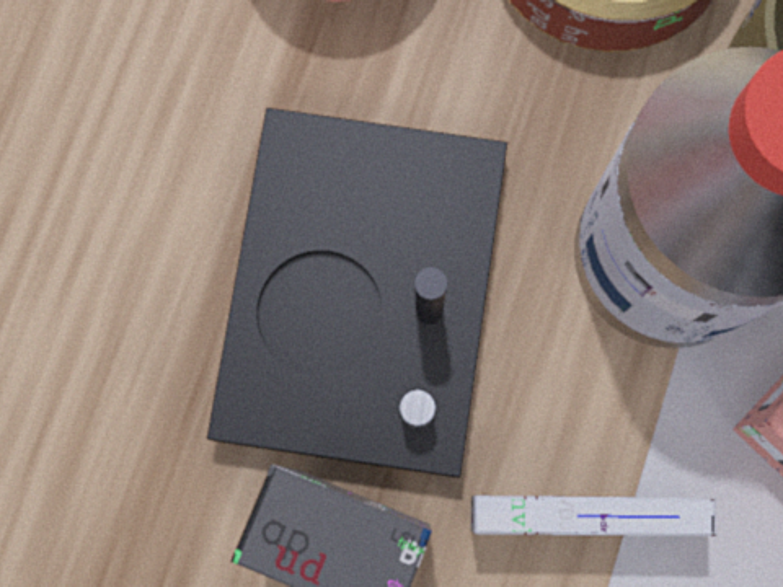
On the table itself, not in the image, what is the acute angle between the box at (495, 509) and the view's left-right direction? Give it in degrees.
approximately 1 degree

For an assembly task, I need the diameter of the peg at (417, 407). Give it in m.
approximately 0.010 metres

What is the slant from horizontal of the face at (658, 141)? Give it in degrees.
approximately 56 degrees

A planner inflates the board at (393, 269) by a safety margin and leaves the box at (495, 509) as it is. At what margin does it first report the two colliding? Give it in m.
approximately 0.007 metres

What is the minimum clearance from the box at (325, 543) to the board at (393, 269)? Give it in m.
approximately 0.005 metres

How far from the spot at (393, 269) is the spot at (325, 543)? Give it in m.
approximately 0.100 metres

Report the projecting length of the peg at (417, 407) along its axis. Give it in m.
approximately 0.019 metres

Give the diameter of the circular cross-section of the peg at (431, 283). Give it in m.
approximately 0.009 metres

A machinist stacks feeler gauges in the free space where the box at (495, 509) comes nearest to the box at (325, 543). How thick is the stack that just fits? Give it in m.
approximately 0.013 metres

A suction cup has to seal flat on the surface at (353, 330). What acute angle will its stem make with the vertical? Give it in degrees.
approximately 0 degrees

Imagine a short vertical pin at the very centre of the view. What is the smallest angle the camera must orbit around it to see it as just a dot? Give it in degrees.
approximately 10 degrees

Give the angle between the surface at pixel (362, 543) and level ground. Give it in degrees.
approximately 0 degrees

